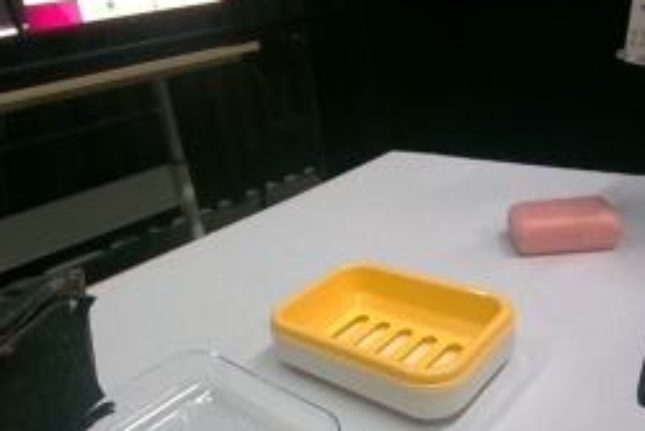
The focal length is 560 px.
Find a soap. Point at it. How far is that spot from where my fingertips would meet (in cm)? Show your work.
Where the fingertips would meet: pixel (365, 306), depth ≈ 11.2 cm
Soap: pixel (558, 225), depth ≈ 42.8 cm
Ahead = object depth - fingertip depth = 42.8 - 11.2 = 31.6 cm
Right of the fingertips ≈ 17.9 cm
Down from the fingertips ≈ -4.3 cm
Distance = √(ahead² + right² + down²) = √(31.6² + 17.9² + (-4.3)²) = 36.6 cm
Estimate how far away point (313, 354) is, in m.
0.32
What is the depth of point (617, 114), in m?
0.79
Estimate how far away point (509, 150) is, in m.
0.99
